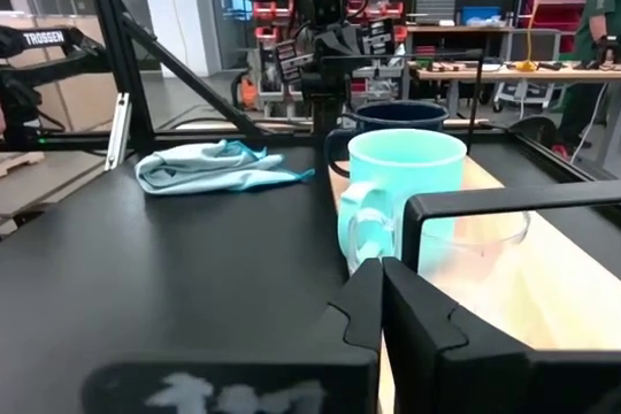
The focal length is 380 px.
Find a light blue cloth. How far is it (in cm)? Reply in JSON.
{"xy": [192, 168], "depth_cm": 54.2}
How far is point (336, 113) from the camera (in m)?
0.71
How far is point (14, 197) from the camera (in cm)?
263.2
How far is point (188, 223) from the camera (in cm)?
45.5
